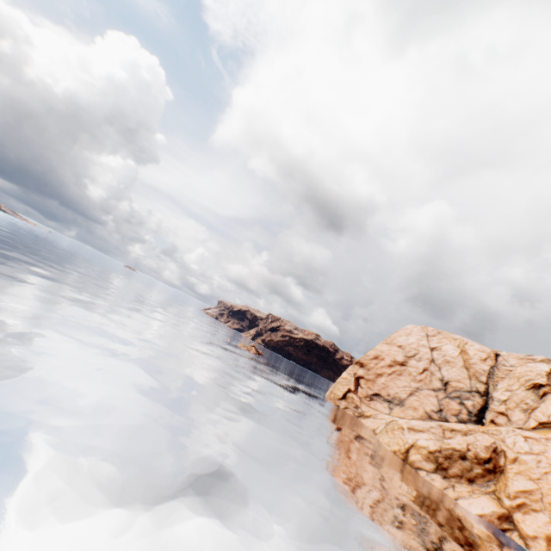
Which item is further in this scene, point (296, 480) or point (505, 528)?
point (505, 528)

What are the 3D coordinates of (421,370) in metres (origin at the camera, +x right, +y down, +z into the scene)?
(34.93, 22.77, 65.94)

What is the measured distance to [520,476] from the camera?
32.9 meters

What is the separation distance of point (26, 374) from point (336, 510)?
20147 millimetres

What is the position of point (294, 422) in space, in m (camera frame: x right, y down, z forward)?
(2.22, 16.85, 31.62)

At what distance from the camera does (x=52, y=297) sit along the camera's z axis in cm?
3412

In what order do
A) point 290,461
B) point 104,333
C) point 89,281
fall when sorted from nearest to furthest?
point 290,461
point 104,333
point 89,281

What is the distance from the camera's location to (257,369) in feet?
182

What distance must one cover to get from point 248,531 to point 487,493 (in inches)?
1411

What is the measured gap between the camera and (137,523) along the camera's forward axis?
32.2 ft

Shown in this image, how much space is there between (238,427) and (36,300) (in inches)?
1029

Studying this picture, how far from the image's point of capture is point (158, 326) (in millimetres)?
49375

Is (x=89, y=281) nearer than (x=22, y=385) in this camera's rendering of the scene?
No

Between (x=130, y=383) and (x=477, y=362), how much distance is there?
68.4m

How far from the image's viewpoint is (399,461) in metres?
37.8

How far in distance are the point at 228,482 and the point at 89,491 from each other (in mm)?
6972

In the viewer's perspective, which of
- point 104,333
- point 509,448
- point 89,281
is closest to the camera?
point 104,333

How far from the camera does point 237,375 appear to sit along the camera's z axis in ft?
135

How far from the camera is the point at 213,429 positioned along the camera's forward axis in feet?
66.1

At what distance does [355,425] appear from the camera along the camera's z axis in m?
47.3

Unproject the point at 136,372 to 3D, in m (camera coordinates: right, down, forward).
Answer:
(-11.92, 8.30, 23.61)

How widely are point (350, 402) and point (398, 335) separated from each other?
84.1ft

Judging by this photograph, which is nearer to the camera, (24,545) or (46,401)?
(24,545)
